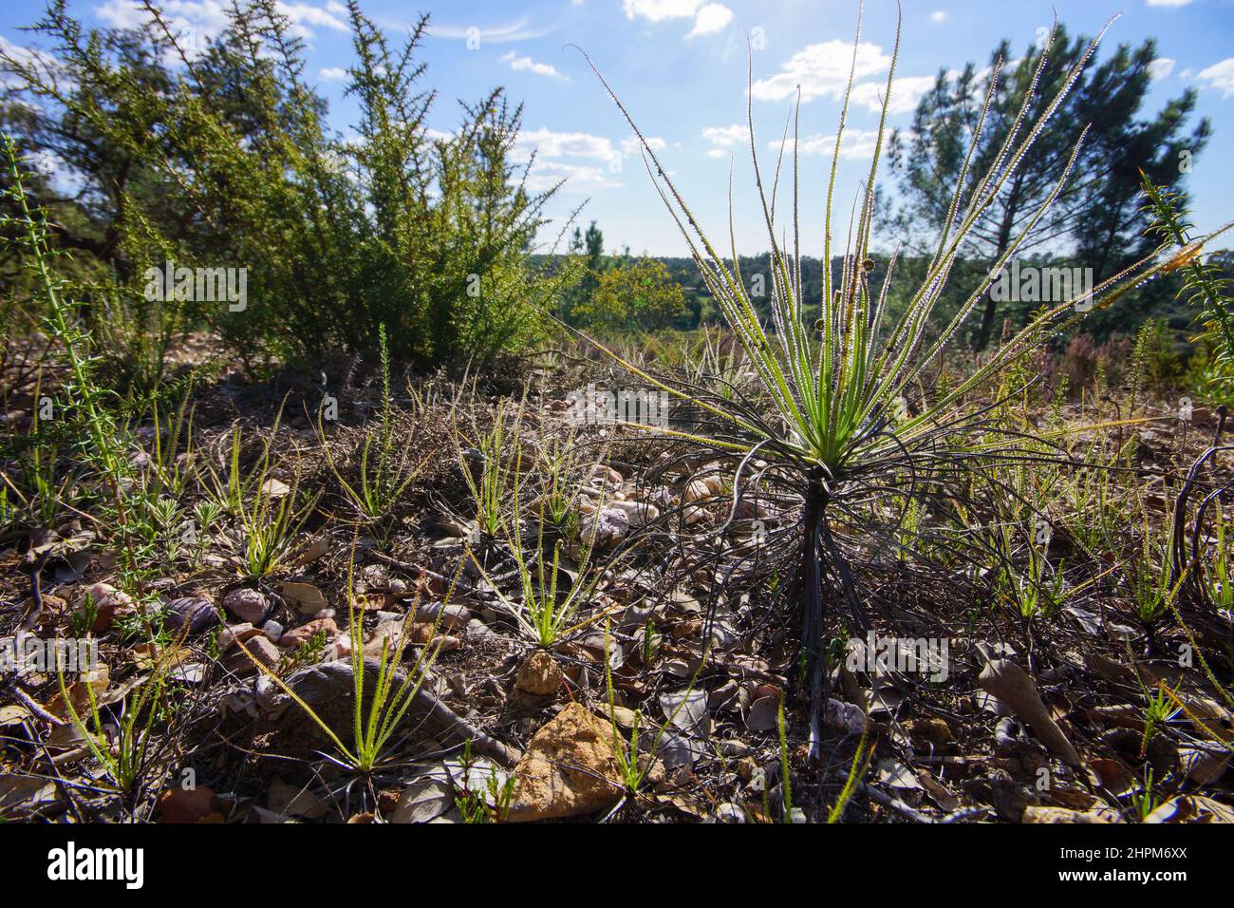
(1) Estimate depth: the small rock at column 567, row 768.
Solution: About 17.4 inches from the camera.
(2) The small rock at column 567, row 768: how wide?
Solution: 2.5 inches or so.
